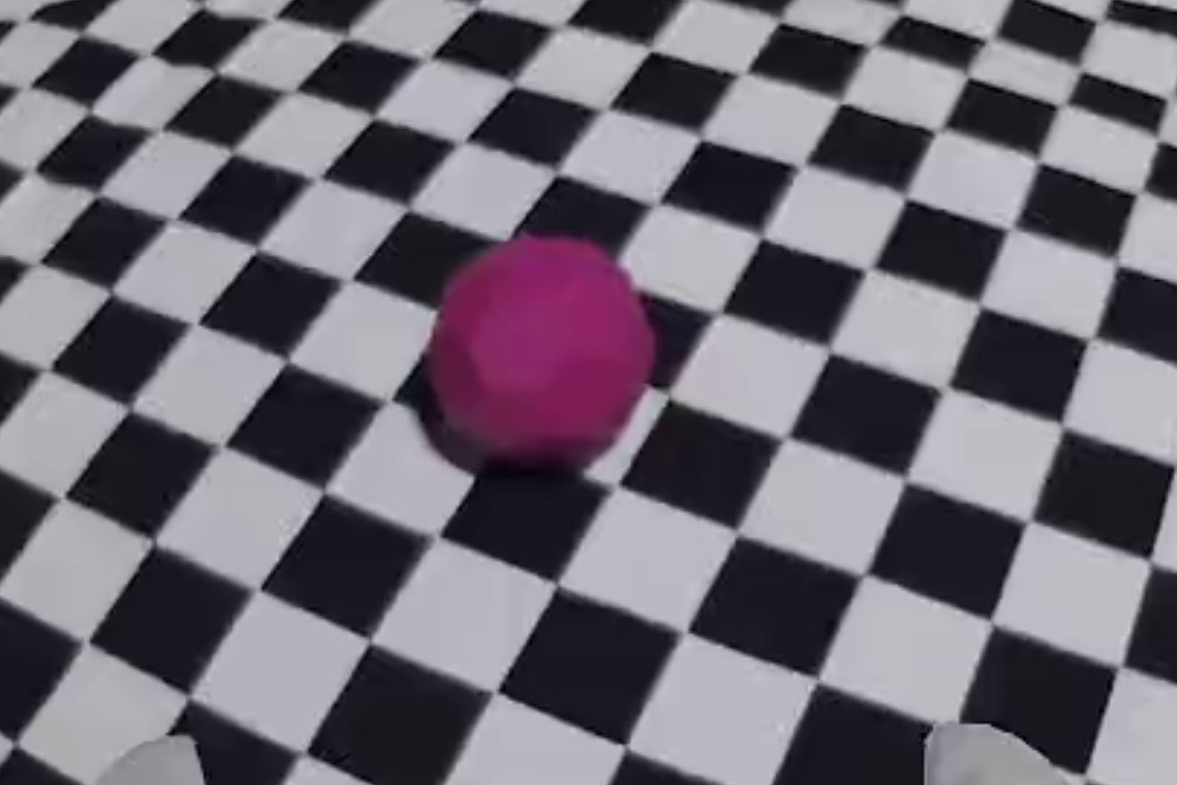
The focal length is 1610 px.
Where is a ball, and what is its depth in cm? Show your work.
Location: (542, 341)
Endpoints: (534, 462), (544, 235)
Apparent size = sqrt((544 - 534)^2 + (462 - 235)^2) = 227 px
Actual size: about 3.3 cm
Distance = focal length * actual size / apparent size = 1610 * 3.3 / 227 = 23.4 cm
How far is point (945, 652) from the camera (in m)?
0.228
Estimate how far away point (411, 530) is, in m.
0.235
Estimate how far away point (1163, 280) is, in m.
0.277
